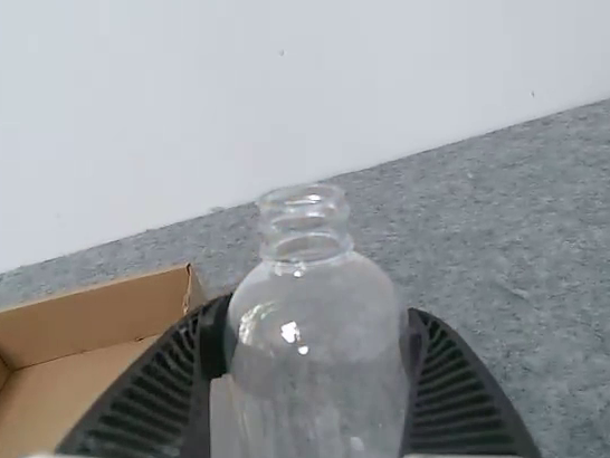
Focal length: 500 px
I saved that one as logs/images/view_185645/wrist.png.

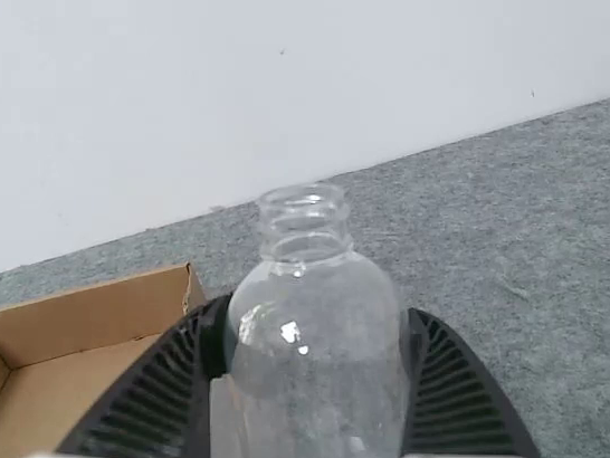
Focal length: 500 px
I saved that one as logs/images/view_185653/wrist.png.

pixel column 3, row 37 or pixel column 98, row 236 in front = pixel column 3, row 37
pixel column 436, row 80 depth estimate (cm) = 46
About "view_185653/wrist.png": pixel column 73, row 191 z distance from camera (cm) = 49
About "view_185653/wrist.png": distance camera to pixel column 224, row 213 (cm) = 49
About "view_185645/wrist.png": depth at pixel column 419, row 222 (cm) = 37
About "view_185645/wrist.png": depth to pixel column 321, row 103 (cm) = 46
